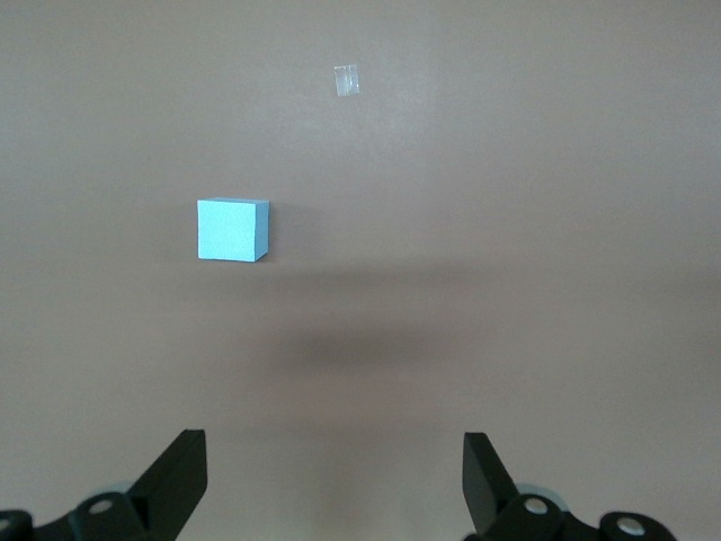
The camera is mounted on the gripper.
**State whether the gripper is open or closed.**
The gripper is open.

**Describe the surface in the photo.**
It is a plain, smooth, greyish-brown surface with a slight sheen.

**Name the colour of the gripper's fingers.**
Black

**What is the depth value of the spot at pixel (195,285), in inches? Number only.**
20.3

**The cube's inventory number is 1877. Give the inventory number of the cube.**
The cube's inventory number is 1877.

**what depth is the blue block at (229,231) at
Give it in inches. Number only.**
17.6

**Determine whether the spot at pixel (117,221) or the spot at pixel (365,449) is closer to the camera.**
spot at pixel (117,221)

